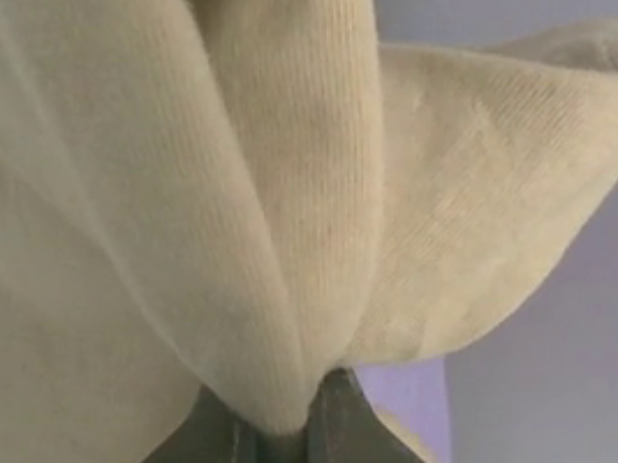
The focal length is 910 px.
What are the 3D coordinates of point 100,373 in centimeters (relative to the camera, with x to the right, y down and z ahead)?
(-4.1, 2.8, 17.4)

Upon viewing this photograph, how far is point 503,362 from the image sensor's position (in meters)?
0.50

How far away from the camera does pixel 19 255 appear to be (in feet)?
0.57

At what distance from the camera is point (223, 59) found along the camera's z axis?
0.14 m

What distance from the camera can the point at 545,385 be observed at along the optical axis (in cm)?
47.6

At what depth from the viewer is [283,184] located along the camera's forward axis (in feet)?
0.46

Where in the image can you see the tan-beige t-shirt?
(59, 109)

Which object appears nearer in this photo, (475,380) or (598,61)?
(598,61)

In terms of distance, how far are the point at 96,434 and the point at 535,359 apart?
1.131 feet

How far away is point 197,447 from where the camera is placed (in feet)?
0.32

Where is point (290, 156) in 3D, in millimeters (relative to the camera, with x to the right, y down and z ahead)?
(-3, -12, 141)

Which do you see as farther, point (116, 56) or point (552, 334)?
point (552, 334)

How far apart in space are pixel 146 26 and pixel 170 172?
0.069ft

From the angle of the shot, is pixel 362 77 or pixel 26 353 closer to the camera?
pixel 362 77

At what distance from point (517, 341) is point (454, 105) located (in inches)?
14.01

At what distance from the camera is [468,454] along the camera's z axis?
0.52 metres

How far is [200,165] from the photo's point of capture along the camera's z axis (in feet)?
0.41
